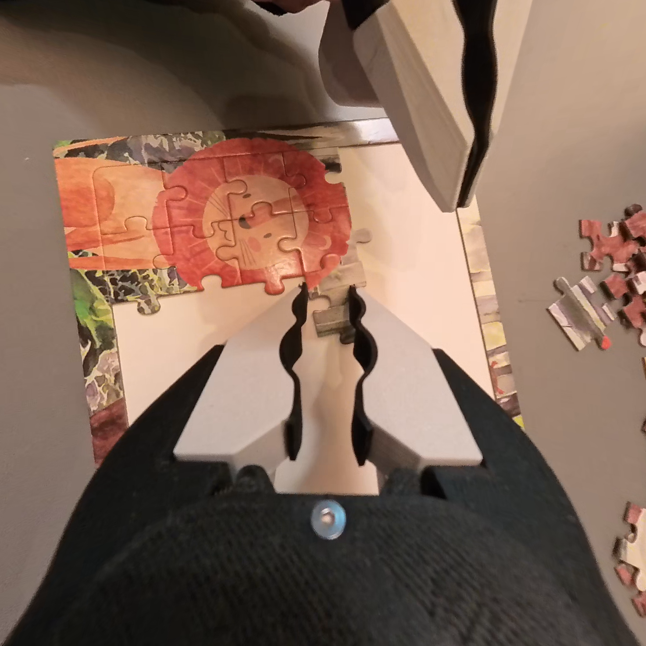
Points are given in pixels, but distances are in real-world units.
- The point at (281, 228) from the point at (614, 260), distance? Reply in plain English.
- Straight-line distance, the point at (281, 228) to the point at (614, 260): 0.202 m.
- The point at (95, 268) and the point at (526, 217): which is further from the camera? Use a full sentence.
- Of the point at (95, 268) and the point at (526, 217), the more distant from the viewpoint is the point at (526, 217).
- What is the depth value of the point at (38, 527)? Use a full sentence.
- Measured from the camera, the point at (38, 527) is 0.139 m away.
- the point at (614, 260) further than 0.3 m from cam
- No.
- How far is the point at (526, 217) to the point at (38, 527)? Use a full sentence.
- The estimated distance from the point at (38, 527) to the point at (526, 217) is 0.295 m.
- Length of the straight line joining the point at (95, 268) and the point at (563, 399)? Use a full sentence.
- A straight line from the point at (95, 268) to the point at (563, 399) would be 0.260 m long.
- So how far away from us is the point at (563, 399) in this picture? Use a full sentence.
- The point at (563, 399) sits 0.169 m from the camera.
